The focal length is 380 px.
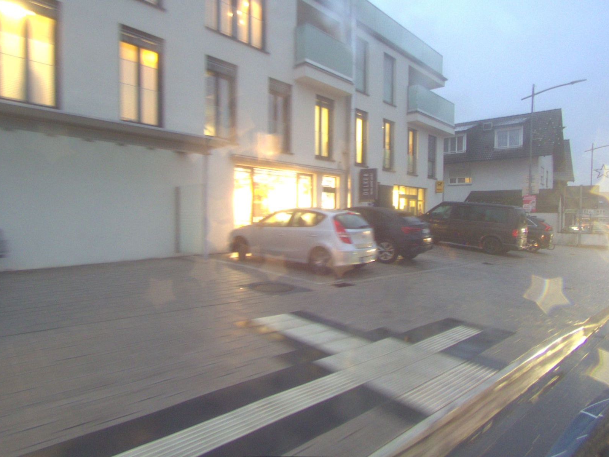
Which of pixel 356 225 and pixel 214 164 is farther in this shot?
pixel 214 164

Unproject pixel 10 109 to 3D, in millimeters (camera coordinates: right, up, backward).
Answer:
(-5003, 1945, -6198)

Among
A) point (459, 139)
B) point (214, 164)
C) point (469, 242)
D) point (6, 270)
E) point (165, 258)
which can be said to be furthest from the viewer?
point (459, 139)

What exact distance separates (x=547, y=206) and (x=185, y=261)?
86.4 feet

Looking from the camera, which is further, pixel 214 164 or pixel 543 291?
pixel 214 164

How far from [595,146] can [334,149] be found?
31526 millimetres

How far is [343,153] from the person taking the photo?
16121mm

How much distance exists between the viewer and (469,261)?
11.9 m

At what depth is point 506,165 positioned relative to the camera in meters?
31.1

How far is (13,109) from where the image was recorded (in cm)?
624

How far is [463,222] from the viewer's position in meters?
16.0

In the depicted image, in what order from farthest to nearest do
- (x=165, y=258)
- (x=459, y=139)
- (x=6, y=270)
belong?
(x=459, y=139), (x=165, y=258), (x=6, y=270)

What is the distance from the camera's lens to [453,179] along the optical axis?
1329 inches

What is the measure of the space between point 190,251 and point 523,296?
323 inches

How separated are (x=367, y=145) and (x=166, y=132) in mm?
11174

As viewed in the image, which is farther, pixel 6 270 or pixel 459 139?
pixel 459 139

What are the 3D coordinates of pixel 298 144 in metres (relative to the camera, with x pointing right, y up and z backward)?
(-0.23, 3.01, -14.07)

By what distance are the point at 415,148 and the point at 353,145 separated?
6.89 meters

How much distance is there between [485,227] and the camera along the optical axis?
15.4 m

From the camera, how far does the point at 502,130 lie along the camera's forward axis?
3152 cm

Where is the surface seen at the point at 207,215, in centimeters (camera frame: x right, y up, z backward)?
(-246, 32, -949)

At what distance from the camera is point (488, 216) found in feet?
50.5

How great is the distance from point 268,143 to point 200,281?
712 centimetres
